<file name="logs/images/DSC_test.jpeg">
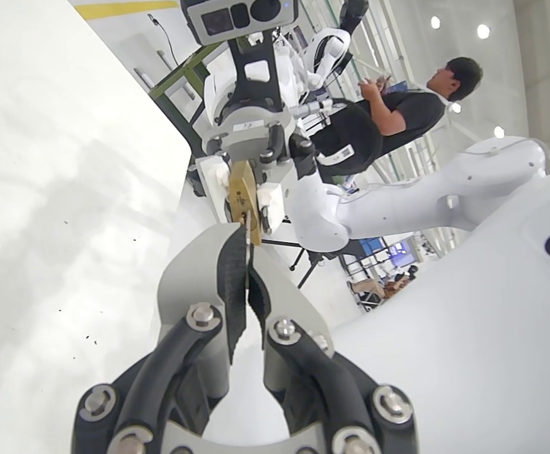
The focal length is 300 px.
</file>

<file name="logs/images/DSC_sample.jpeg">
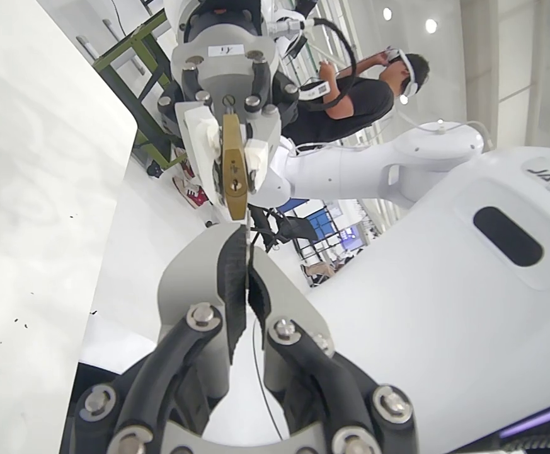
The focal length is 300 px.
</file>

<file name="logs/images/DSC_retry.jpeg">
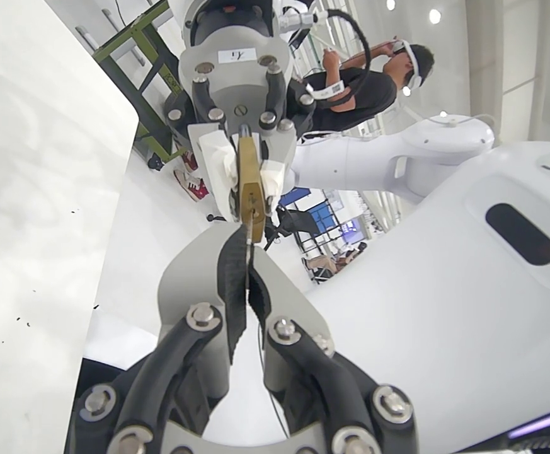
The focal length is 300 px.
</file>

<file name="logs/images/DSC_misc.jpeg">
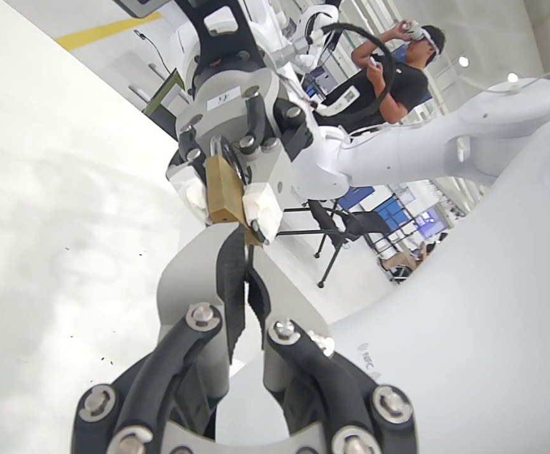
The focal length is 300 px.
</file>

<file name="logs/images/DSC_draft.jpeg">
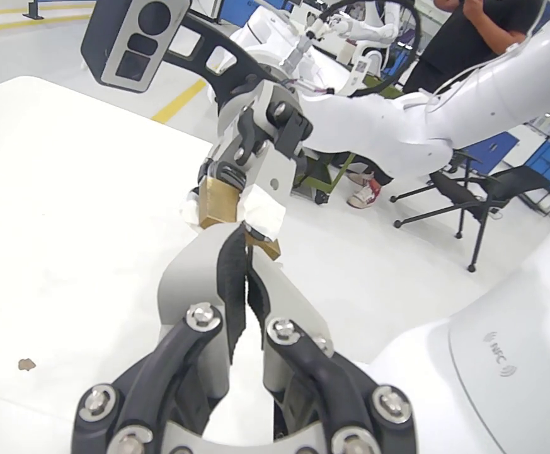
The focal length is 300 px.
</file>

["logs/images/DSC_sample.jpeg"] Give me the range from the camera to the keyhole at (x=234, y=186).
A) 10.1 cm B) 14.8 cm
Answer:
B
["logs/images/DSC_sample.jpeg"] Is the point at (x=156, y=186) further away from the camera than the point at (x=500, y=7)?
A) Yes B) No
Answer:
B
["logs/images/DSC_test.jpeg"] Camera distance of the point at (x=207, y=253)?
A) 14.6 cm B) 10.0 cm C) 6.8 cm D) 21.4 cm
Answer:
B
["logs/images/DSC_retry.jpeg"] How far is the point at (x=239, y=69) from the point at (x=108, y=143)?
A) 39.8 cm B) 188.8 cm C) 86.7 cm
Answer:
A
